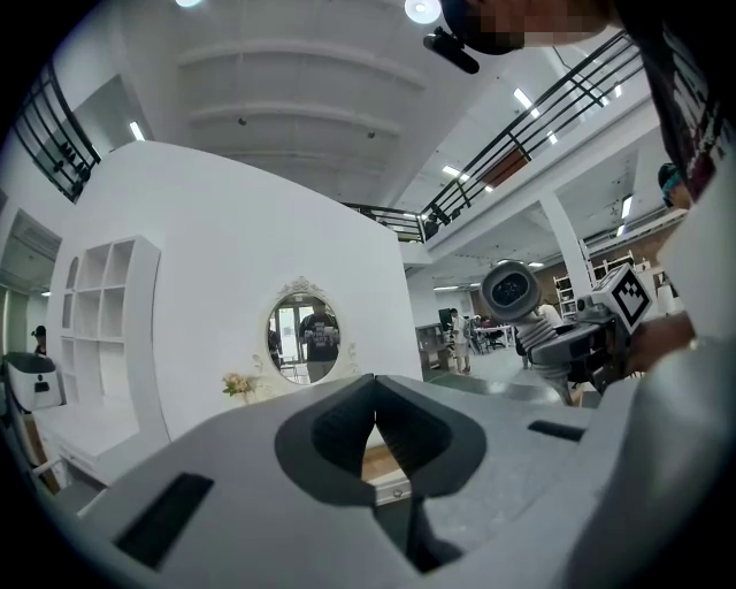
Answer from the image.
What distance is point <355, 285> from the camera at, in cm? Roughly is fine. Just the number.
119
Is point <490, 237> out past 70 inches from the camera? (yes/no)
yes
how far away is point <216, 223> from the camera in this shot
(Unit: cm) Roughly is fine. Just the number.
91
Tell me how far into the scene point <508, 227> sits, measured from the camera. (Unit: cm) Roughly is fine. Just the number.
233
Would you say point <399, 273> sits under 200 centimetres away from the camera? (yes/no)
yes
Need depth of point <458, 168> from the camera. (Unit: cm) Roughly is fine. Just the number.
432
